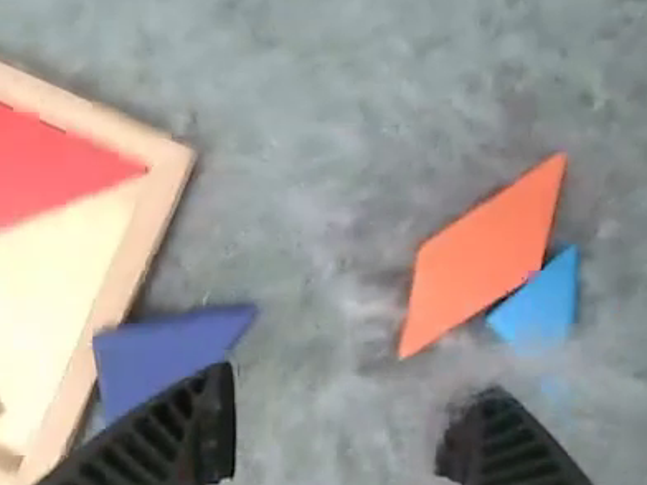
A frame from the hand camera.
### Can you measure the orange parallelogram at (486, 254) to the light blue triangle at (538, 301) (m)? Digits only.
0.022

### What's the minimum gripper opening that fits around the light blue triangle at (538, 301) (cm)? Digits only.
2.0

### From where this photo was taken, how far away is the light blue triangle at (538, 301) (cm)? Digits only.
22.3

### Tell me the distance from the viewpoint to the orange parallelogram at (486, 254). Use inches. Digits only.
8.6

